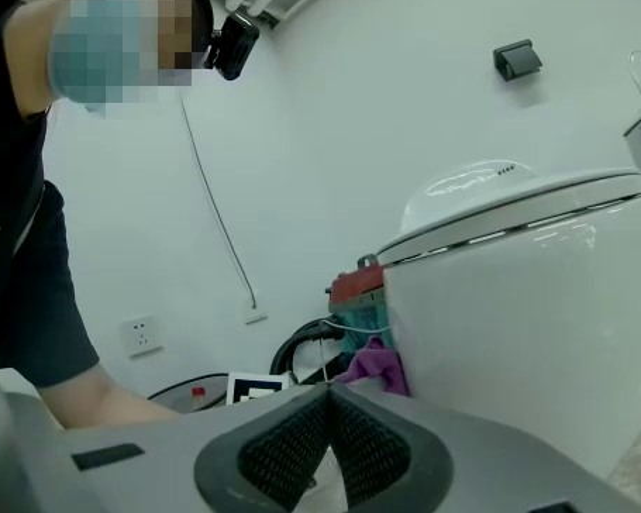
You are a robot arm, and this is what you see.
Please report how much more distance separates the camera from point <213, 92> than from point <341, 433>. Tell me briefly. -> 74.9 cm.
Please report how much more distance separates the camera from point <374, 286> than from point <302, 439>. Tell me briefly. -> 58.1 cm.
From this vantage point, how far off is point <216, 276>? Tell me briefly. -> 63.5 cm from the camera.
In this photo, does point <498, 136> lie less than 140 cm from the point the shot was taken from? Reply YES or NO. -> YES
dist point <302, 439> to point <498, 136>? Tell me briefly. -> Looks like 108.1 cm.
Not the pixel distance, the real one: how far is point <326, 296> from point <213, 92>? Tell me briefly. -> That's roughly 110.6 cm.
